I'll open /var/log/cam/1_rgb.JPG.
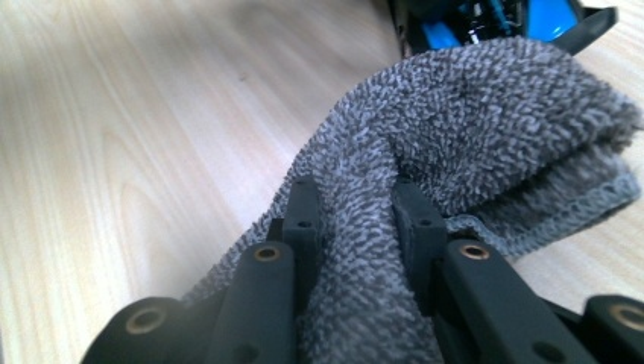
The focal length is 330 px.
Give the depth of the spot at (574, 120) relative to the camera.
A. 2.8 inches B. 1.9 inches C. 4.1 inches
A.

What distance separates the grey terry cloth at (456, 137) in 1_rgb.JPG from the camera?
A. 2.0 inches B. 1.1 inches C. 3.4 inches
C.

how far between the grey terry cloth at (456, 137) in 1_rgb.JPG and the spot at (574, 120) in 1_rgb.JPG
1.0 inches.

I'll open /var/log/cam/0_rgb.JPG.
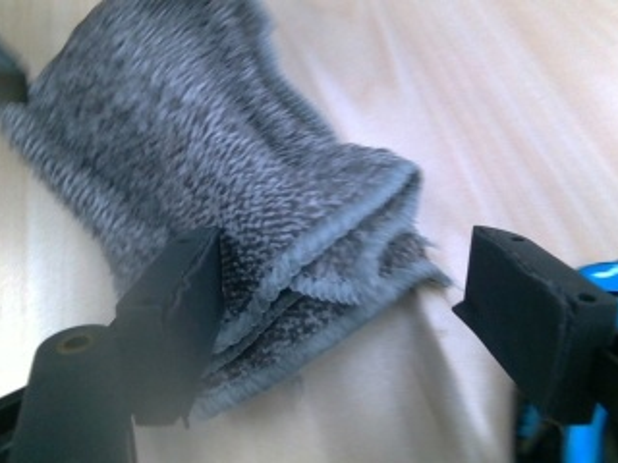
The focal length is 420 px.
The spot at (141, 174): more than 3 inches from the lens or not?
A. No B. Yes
B.

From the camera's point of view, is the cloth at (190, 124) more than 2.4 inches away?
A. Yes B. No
A.

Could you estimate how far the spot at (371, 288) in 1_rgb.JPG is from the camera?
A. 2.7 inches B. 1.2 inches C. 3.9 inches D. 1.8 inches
A.

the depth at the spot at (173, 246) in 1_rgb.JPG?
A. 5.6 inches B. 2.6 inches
A.

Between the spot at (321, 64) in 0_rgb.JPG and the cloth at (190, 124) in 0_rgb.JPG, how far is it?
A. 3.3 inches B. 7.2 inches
A.

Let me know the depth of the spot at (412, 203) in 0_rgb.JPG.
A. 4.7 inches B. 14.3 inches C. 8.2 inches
A.

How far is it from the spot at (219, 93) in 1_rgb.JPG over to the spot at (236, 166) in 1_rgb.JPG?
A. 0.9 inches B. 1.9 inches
B.

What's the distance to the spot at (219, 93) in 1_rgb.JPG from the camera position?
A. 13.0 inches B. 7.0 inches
B.

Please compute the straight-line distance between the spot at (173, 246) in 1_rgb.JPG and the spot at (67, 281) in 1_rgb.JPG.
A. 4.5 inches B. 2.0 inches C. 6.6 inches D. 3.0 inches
B.

